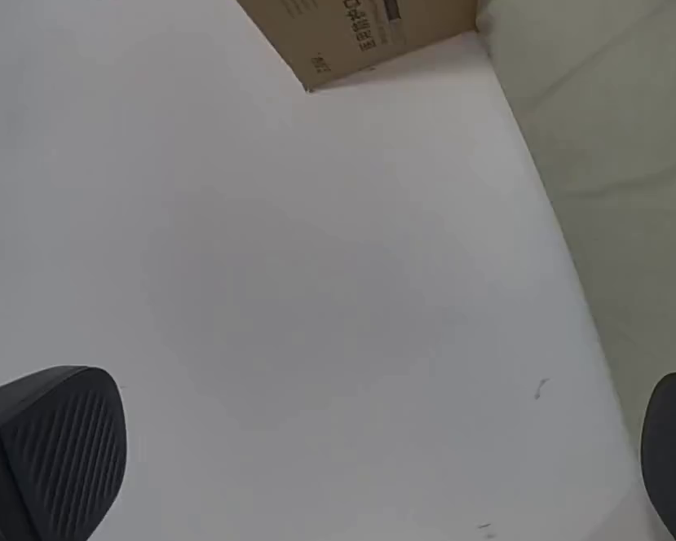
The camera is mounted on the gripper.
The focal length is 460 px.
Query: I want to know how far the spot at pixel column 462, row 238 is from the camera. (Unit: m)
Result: 1.066 meters
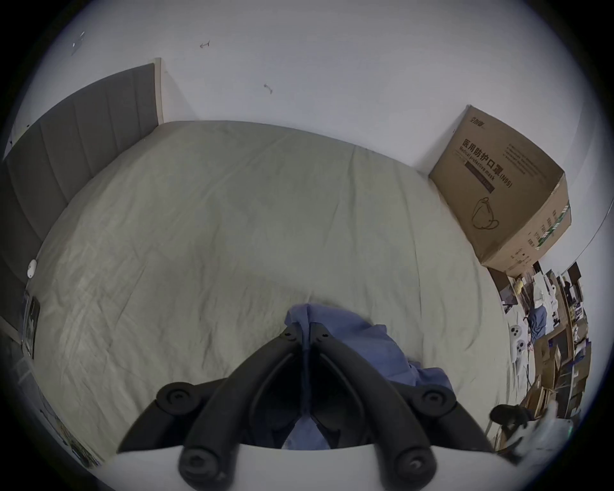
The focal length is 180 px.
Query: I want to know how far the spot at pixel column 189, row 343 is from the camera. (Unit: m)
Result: 0.190 meters
